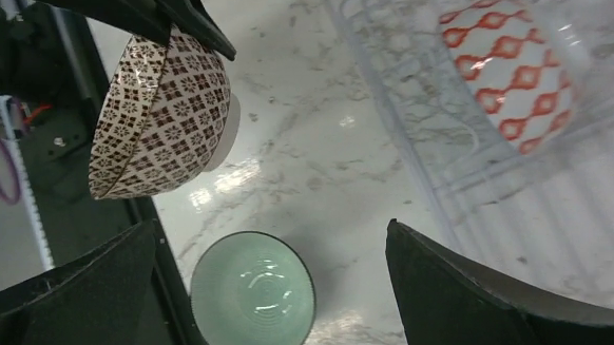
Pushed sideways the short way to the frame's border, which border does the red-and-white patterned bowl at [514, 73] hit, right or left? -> right
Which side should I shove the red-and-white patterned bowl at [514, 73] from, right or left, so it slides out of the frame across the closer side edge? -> left
